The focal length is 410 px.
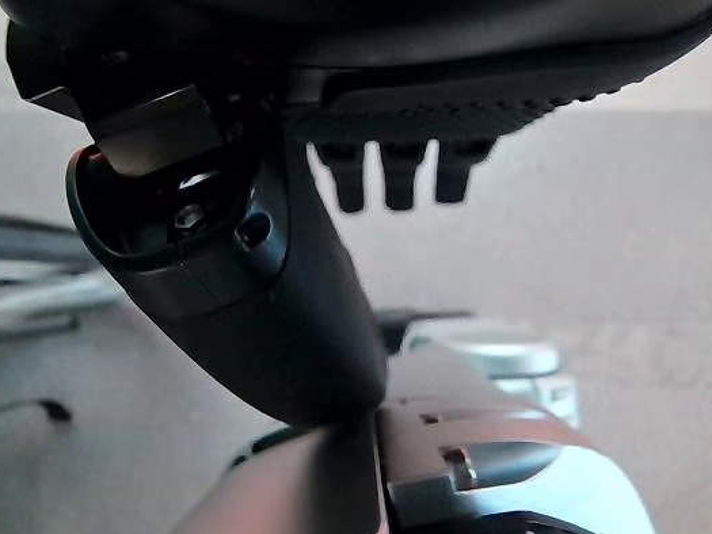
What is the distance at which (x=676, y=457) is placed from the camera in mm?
544

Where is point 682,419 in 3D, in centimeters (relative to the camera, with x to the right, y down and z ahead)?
(43.7, 20.4, 54.9)

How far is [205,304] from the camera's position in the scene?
2.50 inches

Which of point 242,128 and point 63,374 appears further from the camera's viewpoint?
point 63,374

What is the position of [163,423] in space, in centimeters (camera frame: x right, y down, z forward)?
(-26.3, 21.3, 55.0)

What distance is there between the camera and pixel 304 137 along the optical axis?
0.070 m

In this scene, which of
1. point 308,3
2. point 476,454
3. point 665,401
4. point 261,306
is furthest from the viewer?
point 665,401

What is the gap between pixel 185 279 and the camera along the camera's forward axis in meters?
0.060

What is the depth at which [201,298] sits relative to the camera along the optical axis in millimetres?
63

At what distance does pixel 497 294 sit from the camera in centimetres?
57.9

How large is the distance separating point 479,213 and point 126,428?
576 millimetres

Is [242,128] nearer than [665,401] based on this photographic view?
Yes

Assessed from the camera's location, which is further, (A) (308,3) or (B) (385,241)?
(B) (385,241)

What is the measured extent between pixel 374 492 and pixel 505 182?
581mm

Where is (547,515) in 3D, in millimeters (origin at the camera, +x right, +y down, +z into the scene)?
(37, 49, 80)

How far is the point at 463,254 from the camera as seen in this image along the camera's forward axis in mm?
583

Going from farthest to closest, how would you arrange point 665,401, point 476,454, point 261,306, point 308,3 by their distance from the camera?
point 665,401
point 476,454
point 261,306
point 308,3

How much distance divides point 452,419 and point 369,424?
0.082ft

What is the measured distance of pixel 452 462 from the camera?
8.6cm

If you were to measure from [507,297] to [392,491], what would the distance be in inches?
21.36

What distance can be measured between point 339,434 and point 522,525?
0.041m

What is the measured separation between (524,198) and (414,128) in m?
0.572

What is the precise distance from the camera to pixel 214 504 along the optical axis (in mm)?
76
